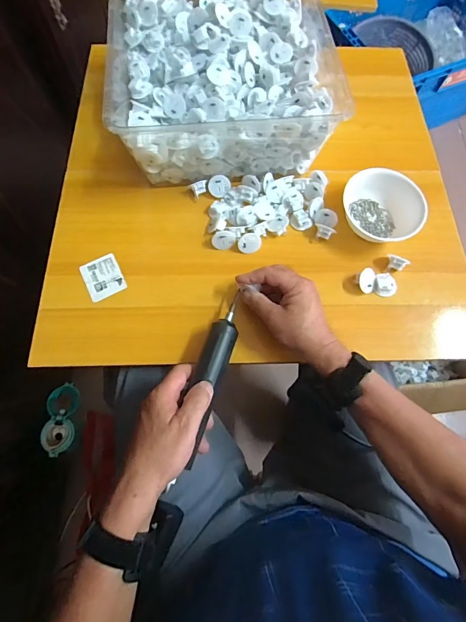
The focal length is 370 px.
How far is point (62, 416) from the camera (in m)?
0.72
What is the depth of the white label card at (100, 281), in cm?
52.1
